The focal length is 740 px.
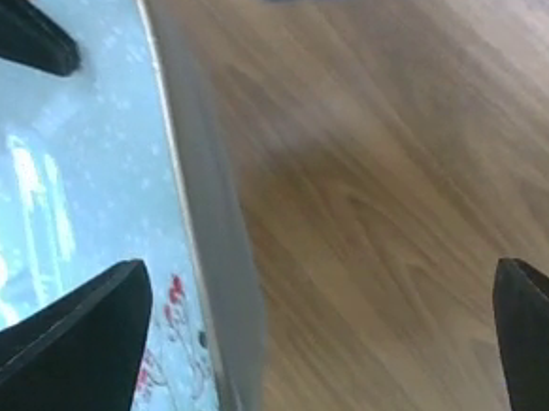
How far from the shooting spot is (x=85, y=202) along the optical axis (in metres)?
0.229

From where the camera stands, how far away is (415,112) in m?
0.349

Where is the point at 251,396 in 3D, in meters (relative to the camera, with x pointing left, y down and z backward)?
(0.004, 0.038, -0.148)

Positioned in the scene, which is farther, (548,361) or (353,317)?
(353,317)

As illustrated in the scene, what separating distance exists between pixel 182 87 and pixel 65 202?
0.112 m

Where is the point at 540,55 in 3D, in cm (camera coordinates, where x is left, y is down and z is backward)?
(-11.9, -6.7, -32.0)

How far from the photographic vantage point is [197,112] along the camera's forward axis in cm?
14.7

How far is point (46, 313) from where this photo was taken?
11.7cm

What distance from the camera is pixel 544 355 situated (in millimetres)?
108

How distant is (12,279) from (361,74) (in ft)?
0.603

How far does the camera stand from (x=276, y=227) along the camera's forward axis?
388 mm

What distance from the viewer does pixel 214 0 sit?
401 mm

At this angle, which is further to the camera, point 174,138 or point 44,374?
point 174,138

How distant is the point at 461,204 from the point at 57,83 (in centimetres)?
19.8

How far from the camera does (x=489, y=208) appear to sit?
335 mm

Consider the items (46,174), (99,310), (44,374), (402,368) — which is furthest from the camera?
(402,368)

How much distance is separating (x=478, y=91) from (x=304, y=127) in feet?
0.297

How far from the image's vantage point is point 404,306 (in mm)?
356

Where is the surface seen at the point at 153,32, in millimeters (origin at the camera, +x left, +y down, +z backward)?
(23, -33, -142)

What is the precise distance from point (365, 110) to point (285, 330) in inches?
4.76

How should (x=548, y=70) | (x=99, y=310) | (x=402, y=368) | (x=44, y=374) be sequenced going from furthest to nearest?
(x=402, y=368)
(x=548, y=70)
(x=99, y=310)
(x=44, y=374)

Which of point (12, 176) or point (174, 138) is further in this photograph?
point (12, 176)

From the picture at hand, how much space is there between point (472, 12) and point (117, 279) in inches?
9.97
